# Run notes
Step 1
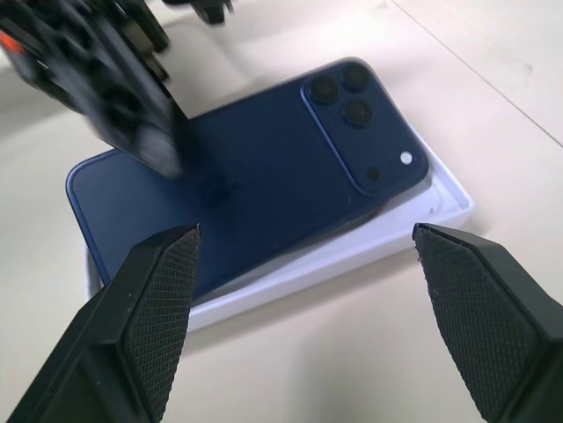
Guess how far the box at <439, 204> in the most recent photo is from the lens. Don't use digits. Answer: one hundred seventy-three millimetres
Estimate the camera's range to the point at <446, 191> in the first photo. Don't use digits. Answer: one hundred seventy-six millimetres
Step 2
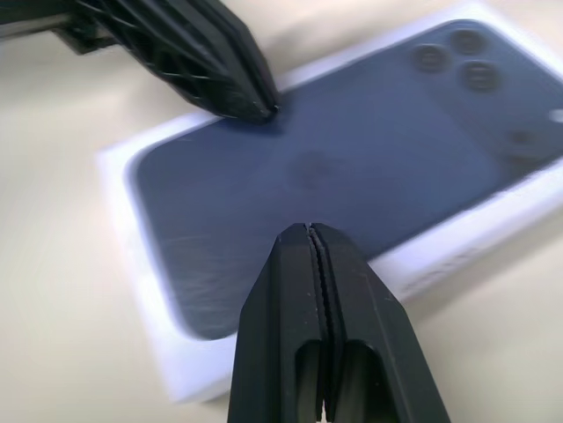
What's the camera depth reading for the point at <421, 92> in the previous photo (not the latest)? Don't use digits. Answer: two hundred twenty-eight millimetres
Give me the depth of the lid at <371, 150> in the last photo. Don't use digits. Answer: one hundred fifteen millimetres
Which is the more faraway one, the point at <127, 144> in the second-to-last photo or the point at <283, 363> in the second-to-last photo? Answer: the point at <283, 363> in the second-to-last photo
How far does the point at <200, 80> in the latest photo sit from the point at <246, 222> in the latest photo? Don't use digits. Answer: fifty-five millimetres
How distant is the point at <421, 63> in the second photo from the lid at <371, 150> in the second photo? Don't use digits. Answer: forty-nine millimetres
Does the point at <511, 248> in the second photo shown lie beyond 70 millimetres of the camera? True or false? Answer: true
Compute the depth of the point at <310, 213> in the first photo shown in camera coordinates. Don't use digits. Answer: one hundred fifty-eight millimetres
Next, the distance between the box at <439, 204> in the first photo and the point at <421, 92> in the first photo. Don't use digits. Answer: ninety-four millimetres
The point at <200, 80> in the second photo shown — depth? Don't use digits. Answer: one hundred twenty-two millimetres
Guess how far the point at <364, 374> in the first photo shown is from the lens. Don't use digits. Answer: one hundred forty millimetres
